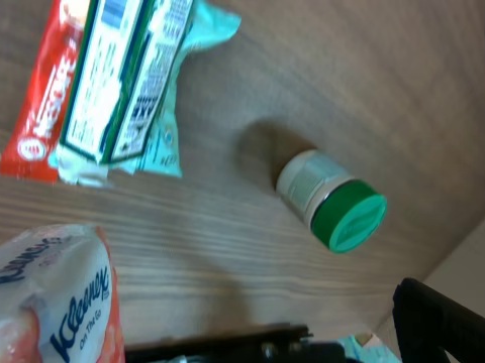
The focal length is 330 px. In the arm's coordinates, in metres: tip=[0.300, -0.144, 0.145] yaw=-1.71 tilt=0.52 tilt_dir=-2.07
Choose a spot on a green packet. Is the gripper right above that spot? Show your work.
Green packet: pixel (134, 141)
Spot straight below the gripper: (133, 146)
Gap right in the image ~ 0.002 m
Gap up in the image ~ 0.001 m
Image right, in the arm's axes = (cos(yaw), sin(yaw)) = (cos(-1.71), sin(-1.71)) = (-0.139, -0.990)
Image up, in the arm's axes = (-sin(yaw), cos(yaw)) = (0.990, -0.139)
Move = gap right * image right + gap up * image up = 0.002 * (-0.139, -0.990) + 0.001 * (0.990, -0.139) = (0.001, -0.002) m
New position = tip + move = (0.300, -0.144) + (0.001, -0.002) = (0.301, -0.146) m
Distance to move = sqrt(0.001**2 + (-0.002)**2) = 0.002 m
Lined up (within 0.02 m)? 0.002 < 0.02, so yes
